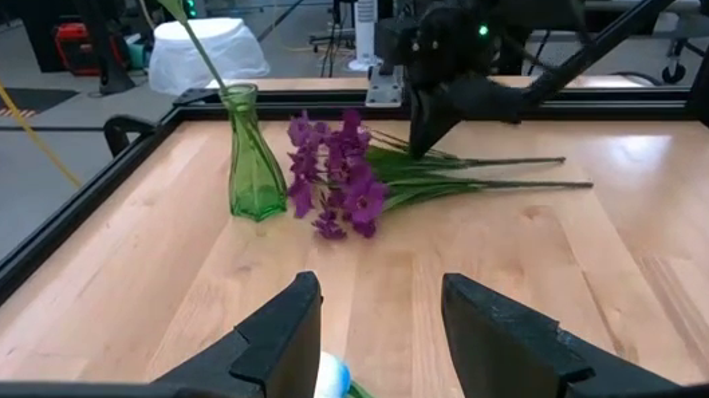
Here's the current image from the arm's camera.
Measured along the approach axis, the fingertips are short of the green vase seen at 253,161 by 32.8 cm.
For the fingers to line up with the green vase seen at 253,161, the hand should shift 9.9 cm to the left.
